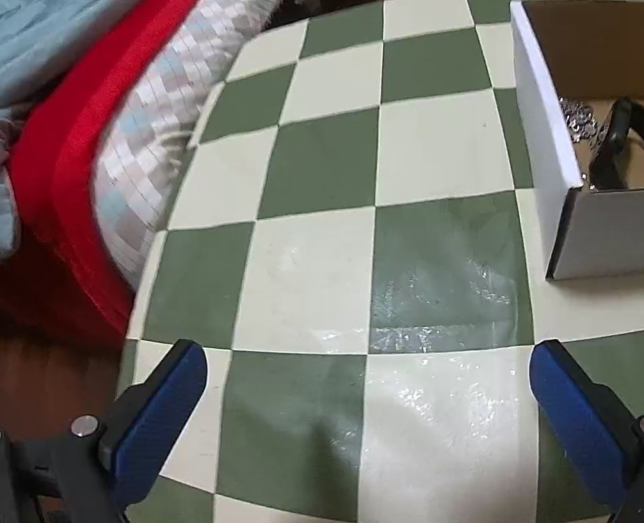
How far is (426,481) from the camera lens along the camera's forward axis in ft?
0.472

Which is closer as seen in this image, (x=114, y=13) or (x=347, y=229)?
(x=347, y=229)

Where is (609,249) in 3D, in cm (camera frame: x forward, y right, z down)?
(12.4, 11.2, -0.2)

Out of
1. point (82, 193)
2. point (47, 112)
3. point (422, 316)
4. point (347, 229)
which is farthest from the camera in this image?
point (47, 112)

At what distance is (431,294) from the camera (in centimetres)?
18.0

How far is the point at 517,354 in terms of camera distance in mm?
152

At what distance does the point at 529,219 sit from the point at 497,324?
0.057m

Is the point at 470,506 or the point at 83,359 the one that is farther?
the point at 83,359

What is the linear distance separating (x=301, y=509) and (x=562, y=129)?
0.191 m

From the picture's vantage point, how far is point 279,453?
17.4cm

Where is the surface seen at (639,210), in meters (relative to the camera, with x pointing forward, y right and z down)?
(0.098, 0.105, -0.015)

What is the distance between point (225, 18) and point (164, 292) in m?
0.387

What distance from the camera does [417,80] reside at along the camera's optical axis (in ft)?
0.802

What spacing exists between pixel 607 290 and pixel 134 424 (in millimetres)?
185

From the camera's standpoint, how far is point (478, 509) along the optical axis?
0.426ft

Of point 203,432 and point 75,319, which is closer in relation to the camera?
point 203,432

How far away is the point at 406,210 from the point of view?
0.204 m

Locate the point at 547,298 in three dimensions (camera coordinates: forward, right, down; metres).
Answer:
(0.156, 0.101, 0.019)

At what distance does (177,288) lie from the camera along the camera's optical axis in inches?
9.61

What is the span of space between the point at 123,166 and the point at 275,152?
0.527ft

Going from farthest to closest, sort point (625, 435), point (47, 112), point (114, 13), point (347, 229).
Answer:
1. point (114, 13)
2. point (47, 112)
3. point (347, 229)
4. point (625, 435)

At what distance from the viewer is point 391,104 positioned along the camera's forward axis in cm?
24.4

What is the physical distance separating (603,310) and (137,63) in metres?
0.478
